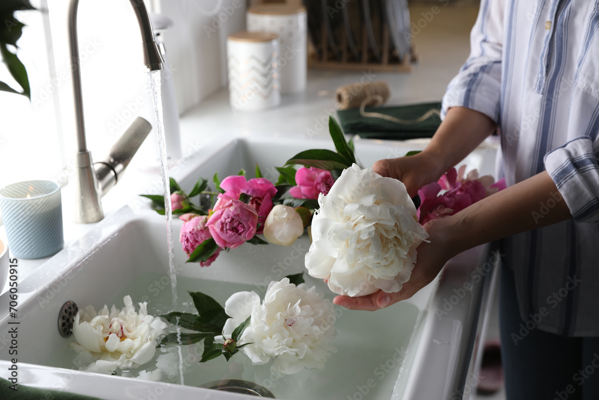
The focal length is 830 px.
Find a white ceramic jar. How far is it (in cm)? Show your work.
Pixel: (287, 39)
Edges: (271, 3), (303, 90)
Size in the image = √((303 − 271)² + (90 − 3)²) = 93 px
True size ≈ 21.1 cm
Distance from the camera = focal length × true size / size in the image = 830 × 21.1 / 93 = 188.3 cm
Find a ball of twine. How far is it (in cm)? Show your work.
Pixel: (362, 95)
Edges: (335, 99), (390, 91)
Size in the image = √((390 − 335)² + (99 − 91)²) = 56 px
True size ≈ 11.5 cm
Distance from the camera = focal length × true size / size in the image = 830 × 11.5 / 56 = 170.4 cm
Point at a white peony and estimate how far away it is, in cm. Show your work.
Pixel: (364, 234)
Edges: (352, 295), (376, 173)
Size in the image = √((376 − 352)² + (295 − 173)²) = 124 px
True size ≈ 14.7 cm
Distance from the camera = focal length × true size / size in the image = 830 × 14.7 / 124 = 98.4 cm
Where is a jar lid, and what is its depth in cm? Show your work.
Pixel: (276, 9)
Edges: (247, 10), (305, 9)
Size in the image = √((305 − 247)² + (10 − 9)²) = 58 px
True size ≈ 13.3 cm
Distance from the camera = focal length × true size / size in the image = 830 × 13.3 / 58 = 190.3 cm
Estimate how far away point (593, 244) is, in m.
1.19
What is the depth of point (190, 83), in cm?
179.4
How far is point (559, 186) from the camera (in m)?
1.07
